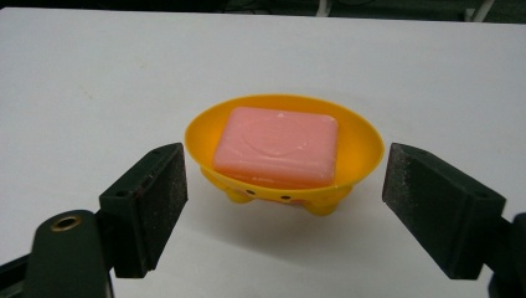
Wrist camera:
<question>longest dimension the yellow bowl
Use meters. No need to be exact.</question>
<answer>Approximately 0.12 m.</answer>
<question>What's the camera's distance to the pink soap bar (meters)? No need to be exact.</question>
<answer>Approximately 0.17 m.</answer>
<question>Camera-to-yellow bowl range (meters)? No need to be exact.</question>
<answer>Approximately 0.18 m.</answer>
